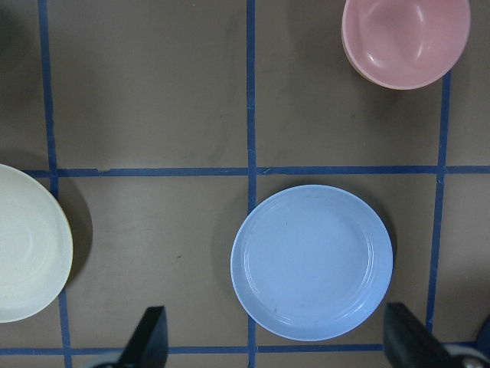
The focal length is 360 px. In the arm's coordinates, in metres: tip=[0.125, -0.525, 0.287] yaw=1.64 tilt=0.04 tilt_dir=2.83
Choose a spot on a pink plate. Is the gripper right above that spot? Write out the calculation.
Pink plate: at (402, 44)
Going straight down, the gripper lands at: (253, 216)
Gap right in the image ≈ 0.177 m
Gap up in the image ≈ 0.199 m
Image right, in the arm's axes = (cos(yaw), sin(yaw)) = (cos(1.64), sin(1.64)) = (-0.069, 0.998)
Image up, in the arm's axes = (-sin(yaw), cos(yaw)) = (-0.998, -0.069)
Move = gap right · image right + gap up · image up = 0.177 · (-0.069, 0.998) + 0.199 · (-0.998, -0.069) = (-0.211, 0.163) m
New position = tip + move = (0.125, -0.525) + (-0.211, 0.163) = (-0.086, -0.362) m
Distance to move = √((-0.211)² + 0.163²) = 0.267 m
Lined up (within 0.02 m)? 0.267 ≥ 0.02, so no
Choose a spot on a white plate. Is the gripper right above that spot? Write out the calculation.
White plate: at (311, 253)
Going straight down, the gripper lands at: (253, 216)
Gap right in the image ≈ 0.074 m
Gap up in the image ≈ -0.053 m
Image right, in the arm's axes = (cos(yaw), sin(yaw)) = (cos(1.64), sin(1.64)) = (-0.069, 0.998)
Image up, in the arm's axes = (-sin(yaw), cos(yaw)) = (-0.998, -0.069)
Move = gap right · image right + gap up · image up = 0.074 · (-0.069, 0.998) + (-0.053) · (-0.998, -0.069) = (0.048, 0.078) m
New position = tip + move = (0.125, -0.525) + (0.048, 0.078) = (0.173, -0.447) m
Distance to move = √(0.048² + 0.078²) = 0.092 m
Lined up (within 0.02 m)? 0.092 ≥ 0.02, so no
